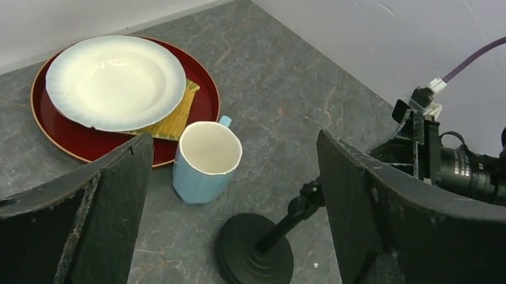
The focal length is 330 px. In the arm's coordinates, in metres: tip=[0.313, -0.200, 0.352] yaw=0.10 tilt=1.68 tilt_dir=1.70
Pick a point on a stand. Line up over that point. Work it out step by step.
Stand: pixel (253, 253)
Going straight down, the gripper lands: below the image
Gap right in the image ≈ 0.104 m
Gap up in the image ≈ 0.081 m
Image right, in the arm's axes = (cos(yaw), sin(yaw)) = (cos(0.10), sin(0.10)) = (0.995, 0.100)
Image up, in the arm's axes = (-sin(yaw), cos(yaw)) = (-0.100, 0.995)
Move = gap right × image right + gap up × image up = 0.104 × (0.995, 0.100) + 0.081 × (-0.100, 0.995) = (0.095, 0.091) m
Target = tip + move = (0.313, -0.200) + (0.095, 0.091) = (0.408, -0.109) m
Distance to move = √(0.095² + 0.091²) = 0.132 m
Lined up before moving (within 0.02 m)? 0.132 ≥ 0.02, so no
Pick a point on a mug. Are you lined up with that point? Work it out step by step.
Mug: pixel (208, 156)
Going straight down, the gripper lands: below the image
Gap right in the image ≈ 0.021 m
Gap up in the image ≈ 0.159 m
Image right, in the arm's axes = (cos(yaw), sin(yaw)) = (cos(0.10), sin(0.10)) = (0.995, 0.100)
Image up, in the arm's axes = (-sin(yaw), cos(yaw)) = (-0.100, 0.995)
Move = gap right × image right + gap up × image up = 0.021 × (0.995, 0.100) + 0.159 × (-0.100, 0.995) = (0.005, 0.160) m
Target = tip + move = (0.313, -0.200) + (0.005, 0.160) = (0.318, -0.040) m
Distance to move = √(0.005² + 0.160²) = 0.160 m
Lined up (within 0.02 m)? 0.160 ≥ 0.02, so no
